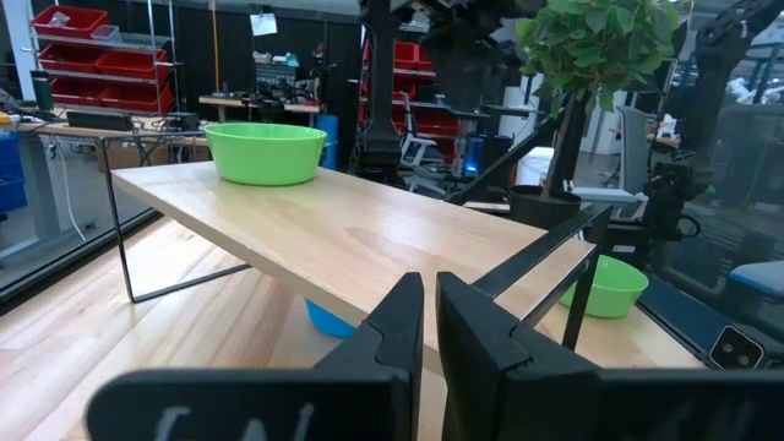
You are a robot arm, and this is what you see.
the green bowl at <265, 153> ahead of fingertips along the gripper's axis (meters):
0.266
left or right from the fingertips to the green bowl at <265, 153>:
left
